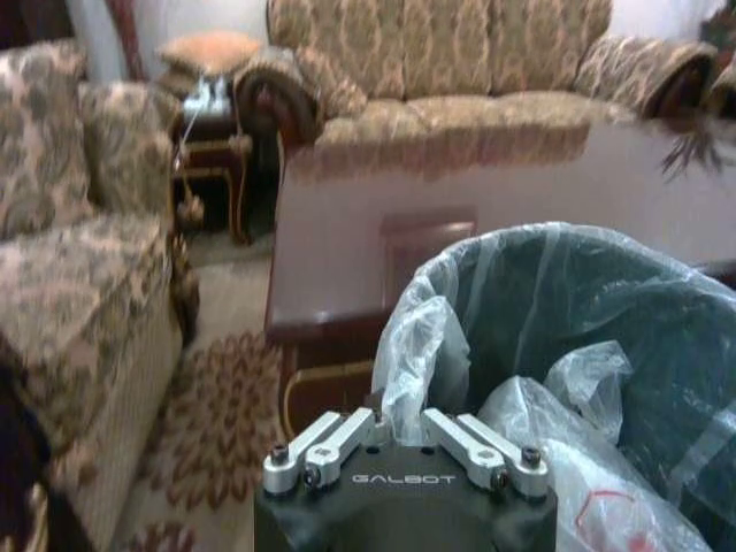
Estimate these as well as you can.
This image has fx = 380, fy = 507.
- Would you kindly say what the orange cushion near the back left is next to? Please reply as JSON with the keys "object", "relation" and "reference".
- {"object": "orange cushion", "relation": "next to", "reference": "sofa"}
- camera to the liner at pixel [421, 345] distance pls
Measure in inches. A rough figure will do. Answer in a sentence.
- Measured from the camera, the liner at pixel [421, 345] is 8 inches away.
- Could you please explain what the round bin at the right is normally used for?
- It is normally used for holding rubbish until it is thrown away.
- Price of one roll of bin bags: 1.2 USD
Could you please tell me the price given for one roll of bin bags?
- 1.2 USD
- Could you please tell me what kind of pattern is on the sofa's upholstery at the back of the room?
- A floral pattern
